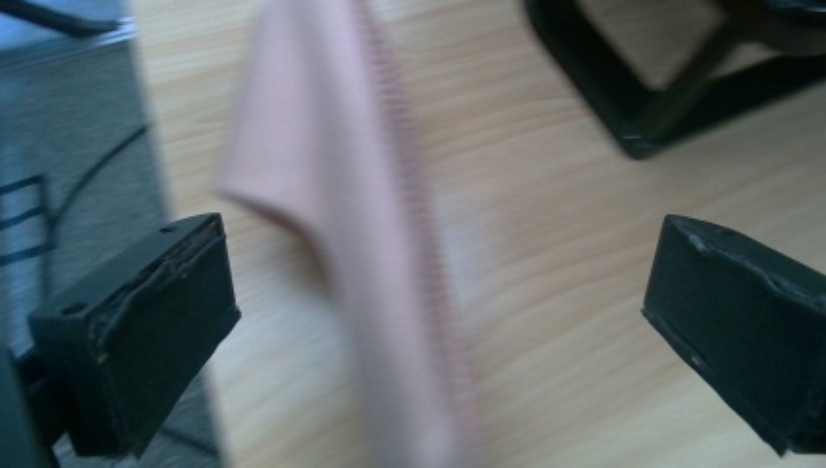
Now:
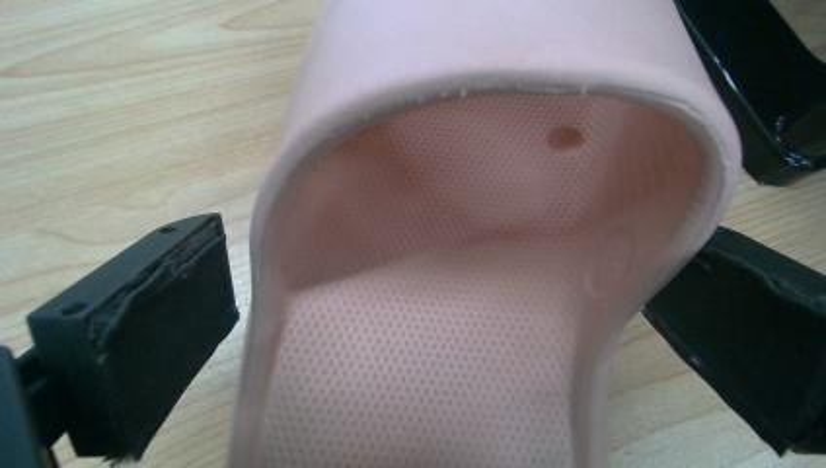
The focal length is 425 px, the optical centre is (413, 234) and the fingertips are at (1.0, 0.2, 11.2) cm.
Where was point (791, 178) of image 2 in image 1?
[648, 153]
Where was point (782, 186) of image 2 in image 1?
[647, 159]
